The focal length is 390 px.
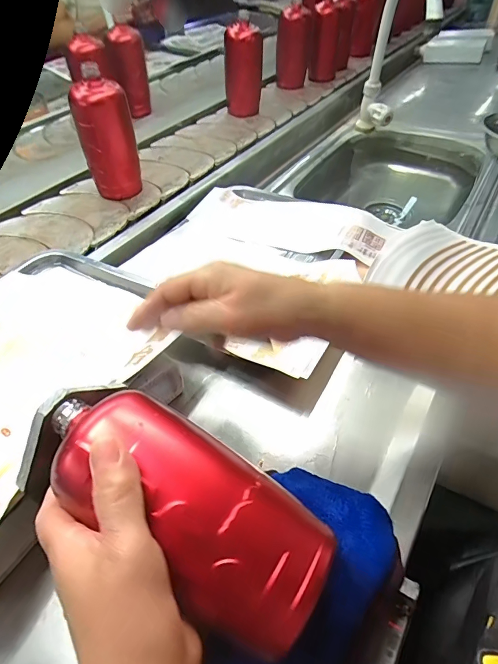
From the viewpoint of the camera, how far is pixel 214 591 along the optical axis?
20.0cm

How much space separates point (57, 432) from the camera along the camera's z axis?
26.3 cm

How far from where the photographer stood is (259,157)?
80.2 centimetres

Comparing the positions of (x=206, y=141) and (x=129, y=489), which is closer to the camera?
(x=129, y=489)

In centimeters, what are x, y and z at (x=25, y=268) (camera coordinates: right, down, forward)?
(-28.2, -8.0, 49.7)

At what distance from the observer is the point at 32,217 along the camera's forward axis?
64.5cm

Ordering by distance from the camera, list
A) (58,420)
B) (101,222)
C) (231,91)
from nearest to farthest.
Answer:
1. (58,420)
2. (101,222)
3. (231,91)

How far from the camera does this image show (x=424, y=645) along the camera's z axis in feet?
1.098

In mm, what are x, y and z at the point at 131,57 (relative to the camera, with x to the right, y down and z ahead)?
(-257, -600, 861)

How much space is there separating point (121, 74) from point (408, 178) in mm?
680

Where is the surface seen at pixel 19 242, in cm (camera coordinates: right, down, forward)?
(-34.9, -13.6, 59.9)

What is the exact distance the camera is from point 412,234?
0.550 metres

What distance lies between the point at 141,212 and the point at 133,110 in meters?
0.483

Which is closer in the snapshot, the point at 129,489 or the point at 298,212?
the point at 129,489

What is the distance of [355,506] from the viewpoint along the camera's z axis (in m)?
0.276

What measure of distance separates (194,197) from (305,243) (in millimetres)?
211

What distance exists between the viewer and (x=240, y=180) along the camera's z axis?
75.0cm

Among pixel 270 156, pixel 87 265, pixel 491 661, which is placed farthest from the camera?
pixel 270 156

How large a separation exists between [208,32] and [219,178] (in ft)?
3.490

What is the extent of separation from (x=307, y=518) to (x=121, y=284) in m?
0.335

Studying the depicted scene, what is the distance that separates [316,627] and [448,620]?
0.156 meters

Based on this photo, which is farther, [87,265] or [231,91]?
[231,91]

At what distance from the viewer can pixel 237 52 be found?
883 millimetres
